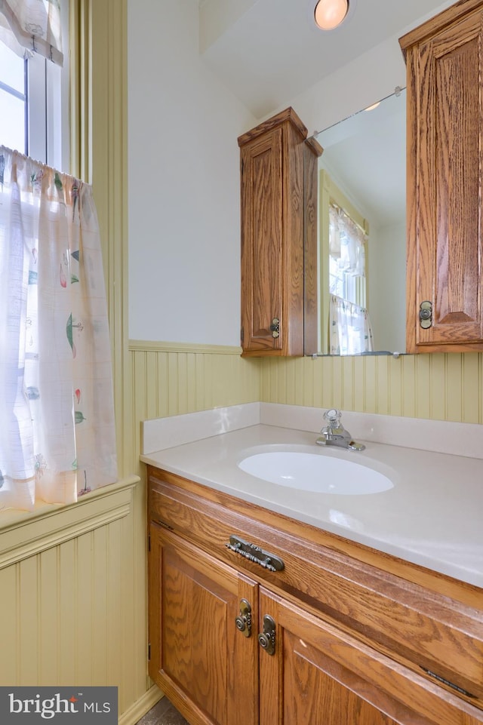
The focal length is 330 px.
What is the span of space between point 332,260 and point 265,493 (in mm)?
1020

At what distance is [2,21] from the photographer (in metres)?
0.81

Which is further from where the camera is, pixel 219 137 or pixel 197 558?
pixel 219 137

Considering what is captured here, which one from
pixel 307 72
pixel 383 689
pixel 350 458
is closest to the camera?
pixel 383 689

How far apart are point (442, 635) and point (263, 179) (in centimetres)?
156

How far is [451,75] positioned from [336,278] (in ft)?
2.22

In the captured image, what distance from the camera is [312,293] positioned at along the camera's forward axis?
1.45m

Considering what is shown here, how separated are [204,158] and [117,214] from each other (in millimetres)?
539

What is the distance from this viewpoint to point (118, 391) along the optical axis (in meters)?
1.06

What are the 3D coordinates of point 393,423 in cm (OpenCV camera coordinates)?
(57, 23, 123)

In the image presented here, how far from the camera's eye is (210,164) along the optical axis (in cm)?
139

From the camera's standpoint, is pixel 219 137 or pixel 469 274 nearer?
pixel 469 274

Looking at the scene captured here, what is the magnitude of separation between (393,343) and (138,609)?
130 cm

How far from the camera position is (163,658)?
110cm

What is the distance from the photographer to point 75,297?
931 millimetres

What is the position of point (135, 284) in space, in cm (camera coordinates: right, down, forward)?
(-36, -27, 112)

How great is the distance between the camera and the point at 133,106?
1104mm

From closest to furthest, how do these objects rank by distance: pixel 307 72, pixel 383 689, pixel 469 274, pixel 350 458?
pixel 383 689 → pixel 469 274 → pixel 350 458 → pixel 307 72

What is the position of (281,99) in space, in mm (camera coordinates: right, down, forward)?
(186, -1211, 1509)

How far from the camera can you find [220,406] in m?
1.44

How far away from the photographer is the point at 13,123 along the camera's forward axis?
884mm

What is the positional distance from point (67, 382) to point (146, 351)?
31 centimetres

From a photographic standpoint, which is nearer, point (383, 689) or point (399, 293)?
point (383, 689)
